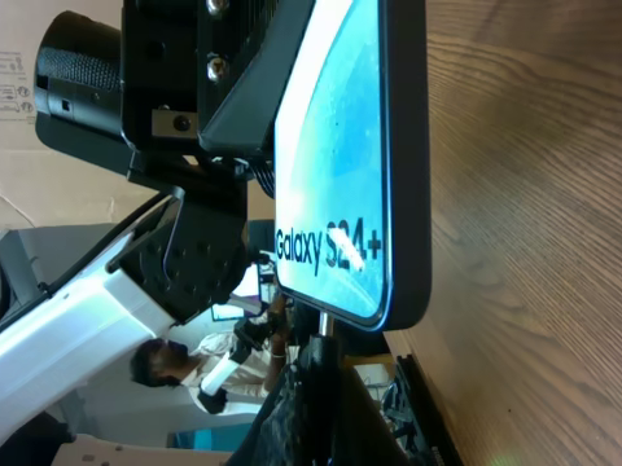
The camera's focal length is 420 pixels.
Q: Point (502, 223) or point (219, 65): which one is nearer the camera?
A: Point (219, 65).
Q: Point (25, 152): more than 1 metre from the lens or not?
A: Nope.
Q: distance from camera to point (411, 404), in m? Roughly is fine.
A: 0.45 metres.
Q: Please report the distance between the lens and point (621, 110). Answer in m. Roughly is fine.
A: 0.20 metres.
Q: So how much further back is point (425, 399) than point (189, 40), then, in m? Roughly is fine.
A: 0.30 metres.
